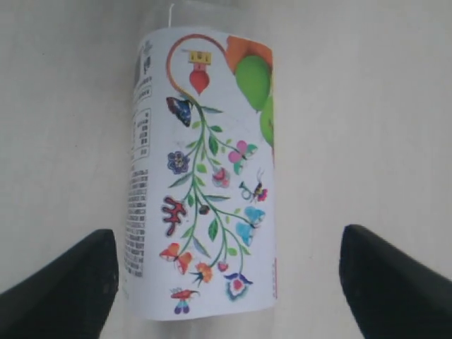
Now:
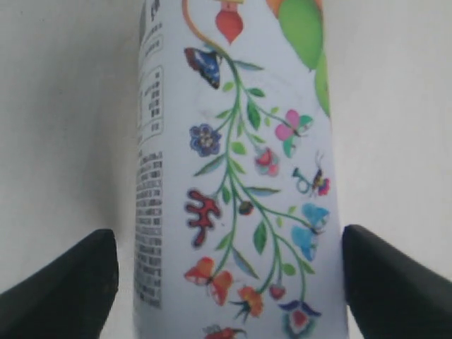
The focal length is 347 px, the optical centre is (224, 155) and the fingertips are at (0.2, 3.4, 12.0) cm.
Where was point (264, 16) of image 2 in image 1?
[225, 74]
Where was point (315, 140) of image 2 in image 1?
[258, 162]
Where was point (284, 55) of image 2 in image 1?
[238, 101]
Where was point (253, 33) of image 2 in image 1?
[216, 86]
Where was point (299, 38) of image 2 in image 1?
[250, 89]
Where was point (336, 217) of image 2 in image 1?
[271, 216]
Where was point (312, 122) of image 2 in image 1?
[256, 149]
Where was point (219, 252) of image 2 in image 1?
[183, 239]
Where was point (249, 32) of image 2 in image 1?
[213, 85]
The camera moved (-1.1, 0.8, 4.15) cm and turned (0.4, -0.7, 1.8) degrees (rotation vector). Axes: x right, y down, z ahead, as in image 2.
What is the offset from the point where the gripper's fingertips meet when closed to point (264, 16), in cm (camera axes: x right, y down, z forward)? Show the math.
In image 1: (225, 74)
Lens distortion: small
Without the rotation = (225, 74) rotated by (-0.4, 0.7, -1.8) degrees = (227, 76)
Disparity in y = 76 − 16 = 60 px
Pixels from centre = 76 − 155 = -79 px
Depth = (focal length × move down − pixels from centre × move ahead) / disparity = (347 × 0.8 − (-79) × 4.15) / 60 = (277.6 − (-327.85)) / 60 = 605.45 / 60 = 10.1 cm
Right of the camera = (x − centre x) × depth / focal length = (264 − 224) × 10.1 / 347 = 1.2 cm
Down from the camera = (y − centre y) × depth / focal length = (16 − 155) × 10.1 / 347 = -4.0 cm
Offset = (right, down, depth) − fingertips = (1.2, -4.0, 10.1) − (0.2, 3.4, 12.0) = (1.0, -7.4, -1.9) cm
Between the fingers? no
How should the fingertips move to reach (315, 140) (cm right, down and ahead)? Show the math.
In image 1: (258, 162)
Lens distortion: small
Without the rotation = (258, 162) rotated by (-0.4, 0.7, -1.8) degrees = (263, 163)
Disparity in x = 263 − 315 = -52 px
Pixels from centre = 263 − 224 = 39 px
Depth = (focal length × move right − pixels from centre × move ahead) / disparity = (347 × (-1.1) − 39 × 4.15) / (-52) = (-381.7 − 161.85) / (-52) = -543.55 / (-52) = 10.5 cm
Right of the camera = (x − centre x) × depth / focal length = (315 − 224) × 10.5 / 347 = 2.8 cm
Down from the camera = (y − centre y) × depth / focal length = (140 − 155) × 10.5 / 347 = -0.5 cm
Offset = (right, down, depth) − fingertips = (2.8, -0.5, 10.5) − (0.2, 3.4, 12.0) = (2.6, -3.9, -1.5) cm
Between the fingers? no
